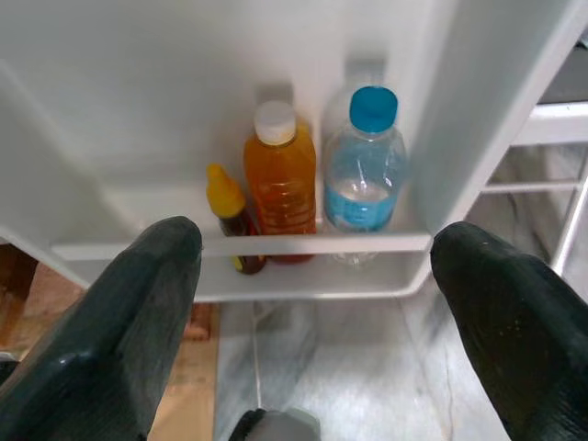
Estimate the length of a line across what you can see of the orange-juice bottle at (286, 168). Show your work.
Real size: about 5.5 cm
Edges: (245, 168), (315, 168)
Size in the image = 315 - 245 = 70 px
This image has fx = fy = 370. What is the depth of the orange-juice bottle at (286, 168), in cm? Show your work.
Depth = focal length * real size / size in the image = 370 * 5.5 / 70 = 29.1 cm
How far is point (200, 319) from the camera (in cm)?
63.8
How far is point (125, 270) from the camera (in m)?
0.068
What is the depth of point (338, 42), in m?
0.232
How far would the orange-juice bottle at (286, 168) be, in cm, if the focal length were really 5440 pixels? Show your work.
Depth = focal length * real size / size in the image = 5440 * 5.5 / 70 = 427.4 cm
